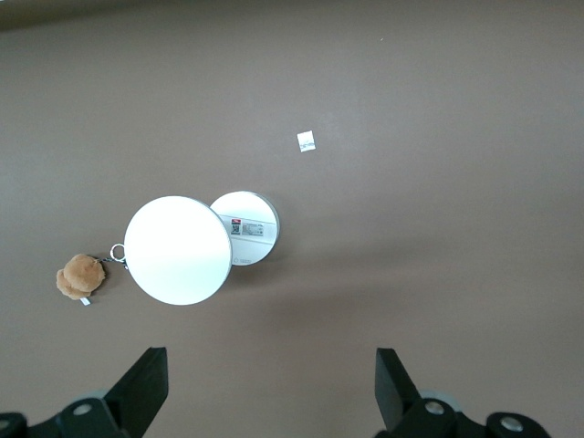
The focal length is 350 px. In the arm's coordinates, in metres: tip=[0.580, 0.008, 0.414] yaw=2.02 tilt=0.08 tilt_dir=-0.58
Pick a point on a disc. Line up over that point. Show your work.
Disc: pixel (176, 249)
Where the gripper would land: (307, 227)
Error right in the picture ≈ -0.128 m
Error up in the picture ≈ 0.009 m (measured parallel to the ground, though from here the point appears below the landing spot)
Picture right, in the arm's axes = (cos(yaw), sin(yaw)) = (cos(2.02), sin(2.02)) = (-0.434, 0.901)
Picture up, in the arm's axes = (-sin(yaw), cos(yaw)) = (-0.901, -0.434)
Move = error right × picture right + error up × picture up = -0.128 × (-0.434, 0.901) + 0.009 × (-0.901, -0.434) = (0.047, -0.119) m
Target = tip + move = (0.580, 0.008) + (0.047, -0.119) = (0.627, -0.111) m
Distance to move = √(0.047² + (-0.119)²) = 0.128 m
Lined up to begin with (within 0.02 m)? 0.128 ≥ 0.02, so no
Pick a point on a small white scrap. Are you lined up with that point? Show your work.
Small white scrap: pixel (307, 140)
Where the gripper would land: (307, 227)
Error right in the picture ≈ 0.002 m
Error up in the picture ≈ 0.139 m
Picture right, in the arm's axes = (cos(yaw), sin(yaw)) = (cos(2.02), sin(2.02)) = (-0.434, 0.901)
Picture up, in the arm's axes = (-sin(yaw), cos(yaw)) = (-0.901, -0.434)
Move = error right × picture right + error up × picture up = 0.002 × (-0.434, 0.901) + 0.139 × (-0.901, -0.434) = (-0.126, -0.059) m
Target = tip + move = (0.580, 0.008) + (-0.126, -0.059) = (0.454, -0.051) m
Distance to move = √((-0.126)² + (-0.059)²) = 0.139 m
Lined up (within 0.02 m)? 0.139 ≥ 0.02, so no
